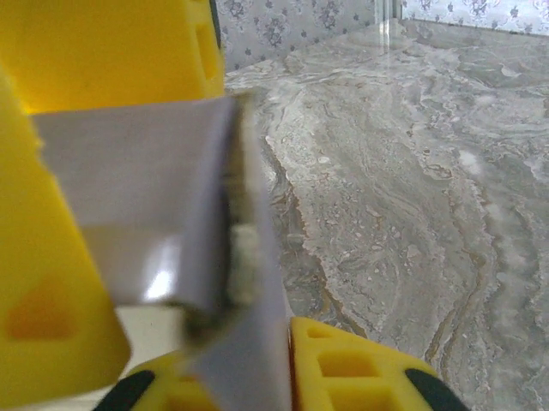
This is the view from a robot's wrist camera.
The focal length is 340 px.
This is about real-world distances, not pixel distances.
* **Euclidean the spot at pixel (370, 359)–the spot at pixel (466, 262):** 146 mm
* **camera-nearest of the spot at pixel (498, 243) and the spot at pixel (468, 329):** the spot at pixel (468, 329)
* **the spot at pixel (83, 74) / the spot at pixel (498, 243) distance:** 214 mm
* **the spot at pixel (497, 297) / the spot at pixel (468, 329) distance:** 25 mm
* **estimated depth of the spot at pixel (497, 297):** 166 mm
